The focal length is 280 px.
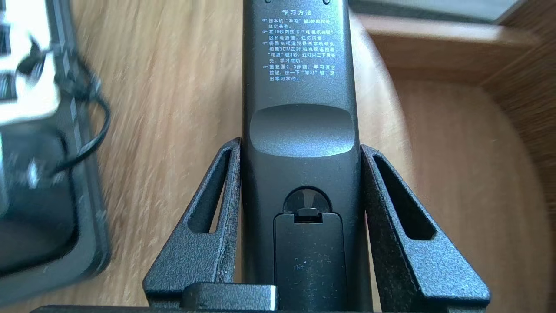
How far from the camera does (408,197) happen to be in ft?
0.259

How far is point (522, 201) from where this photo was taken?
0.805 ft

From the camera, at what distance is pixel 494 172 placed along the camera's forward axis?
24.9 cm

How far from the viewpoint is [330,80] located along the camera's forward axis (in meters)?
0.093

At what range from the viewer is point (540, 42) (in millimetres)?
219

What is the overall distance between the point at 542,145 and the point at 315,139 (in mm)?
263

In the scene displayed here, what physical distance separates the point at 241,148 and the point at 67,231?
3.39 inches

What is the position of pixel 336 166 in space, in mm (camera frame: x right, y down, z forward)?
(18, 2, 87)

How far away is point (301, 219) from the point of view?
0.277ft

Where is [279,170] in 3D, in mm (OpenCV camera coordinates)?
(0, 3, 87)

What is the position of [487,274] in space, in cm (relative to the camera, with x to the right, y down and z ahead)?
(16.6, 9.1, 22.4)

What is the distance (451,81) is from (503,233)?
139 mm

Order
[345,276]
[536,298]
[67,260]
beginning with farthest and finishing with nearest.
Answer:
[536,298]
[67,260]
[345,276]

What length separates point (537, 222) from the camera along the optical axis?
9.57 inches

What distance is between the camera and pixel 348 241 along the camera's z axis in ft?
0.272

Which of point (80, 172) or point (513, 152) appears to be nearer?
point (80, 172)

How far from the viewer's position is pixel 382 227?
7.7 cm

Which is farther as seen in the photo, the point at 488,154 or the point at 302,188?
the point at 488,154

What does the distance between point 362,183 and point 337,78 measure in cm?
3.5

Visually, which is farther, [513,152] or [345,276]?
[513,152]

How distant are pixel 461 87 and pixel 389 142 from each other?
174 mm

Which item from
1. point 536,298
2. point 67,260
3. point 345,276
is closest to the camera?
point 345,276

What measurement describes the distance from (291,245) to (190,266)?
1.21 inches
